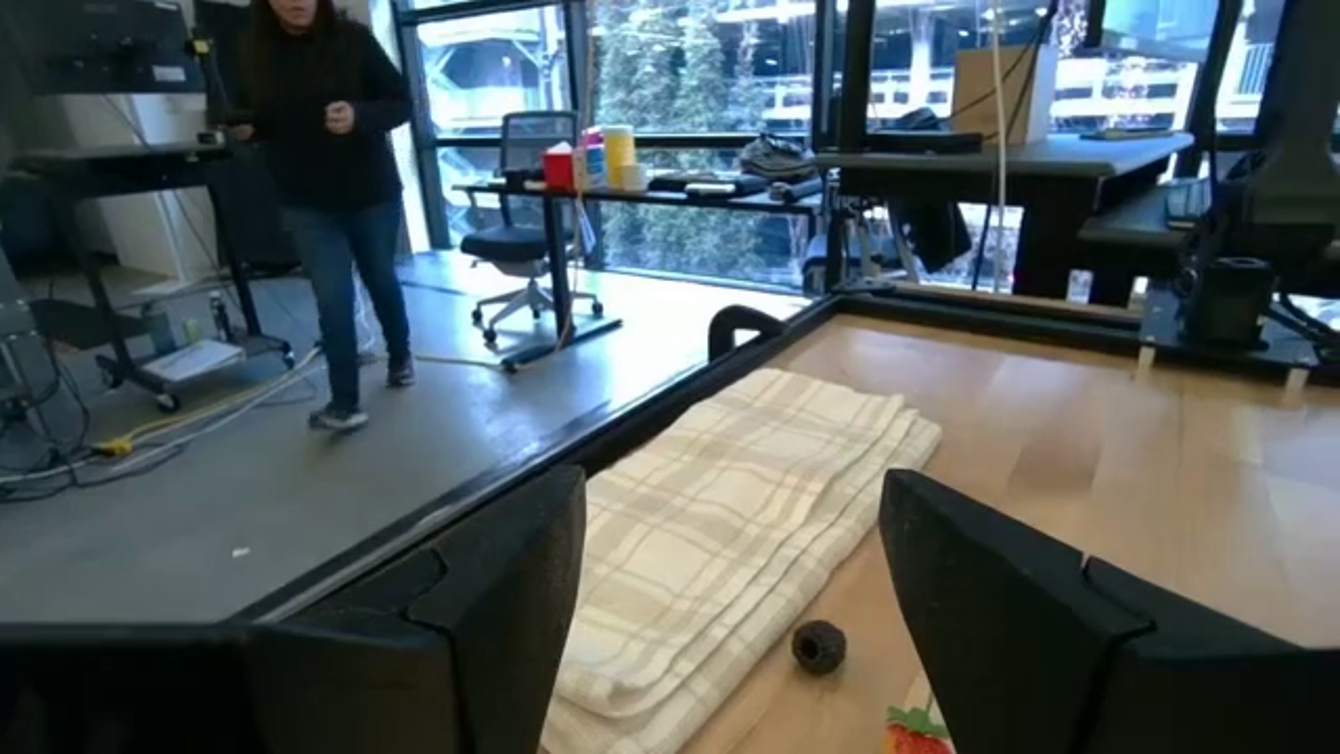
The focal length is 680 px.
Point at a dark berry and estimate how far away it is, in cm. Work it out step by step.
Location: (819, 648)
Edges: (792, 648), (846, 648)
Apparent size = 846 - 792 = 54 px
True size ≈ 2.4 cm
Distance from the camera = focal length × true size / apparent size = 680 × 2.4 / 54 = 30.2 cm
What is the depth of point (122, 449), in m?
2.295
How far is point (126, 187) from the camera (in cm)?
264.3
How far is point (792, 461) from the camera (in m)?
0.413
